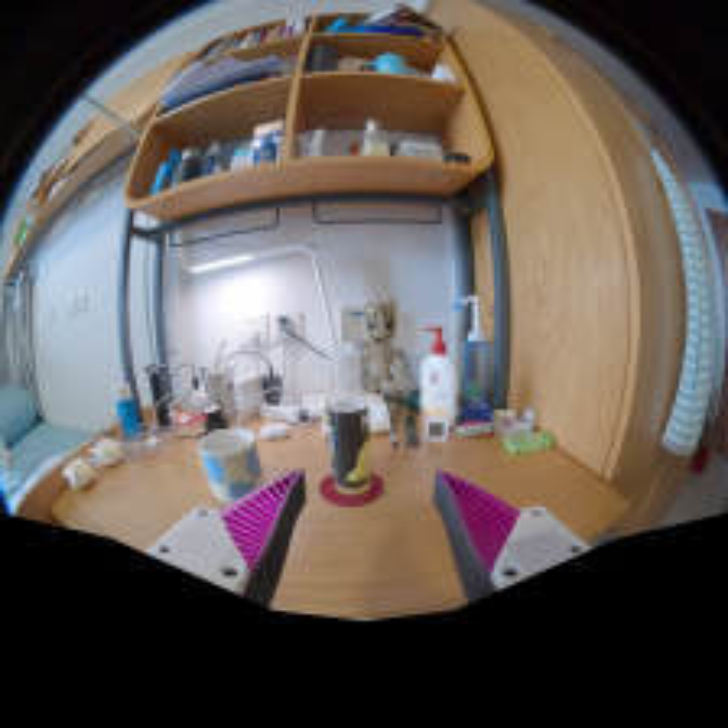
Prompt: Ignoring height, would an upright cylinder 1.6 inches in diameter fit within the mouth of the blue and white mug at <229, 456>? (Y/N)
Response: Y

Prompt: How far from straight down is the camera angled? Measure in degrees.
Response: 79 degrees

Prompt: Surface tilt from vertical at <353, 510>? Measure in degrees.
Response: 90 degrees

